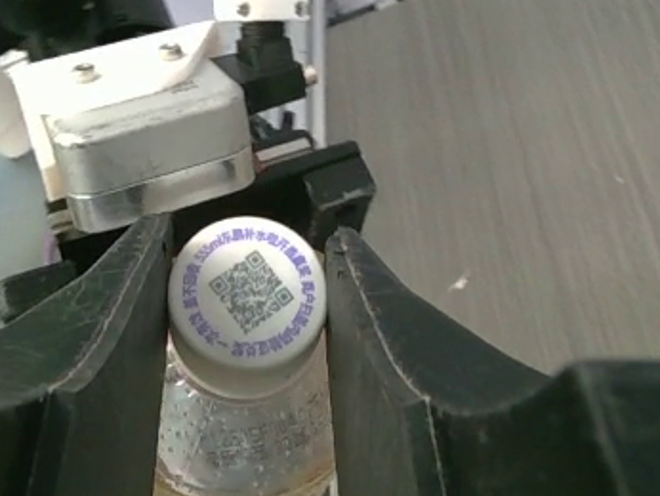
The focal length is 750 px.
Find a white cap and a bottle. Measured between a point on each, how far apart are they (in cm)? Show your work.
White cap: at (248, 287), depth ~ 13.5 cm
Bottle: at (245, 432), depth ~ 15.4 cm
Gap in the image plane ~ 3.4 cm
Depth gap = 15.4 - 13.5 = 1.9 cm
Total distance = sqrt(gap in the image plane**2 + depth gap**2) = sqrt(3.4**2 + 1.9**2) = 3.9 cm
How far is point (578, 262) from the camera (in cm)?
47.4
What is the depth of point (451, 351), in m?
0.081
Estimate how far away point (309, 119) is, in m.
0.678
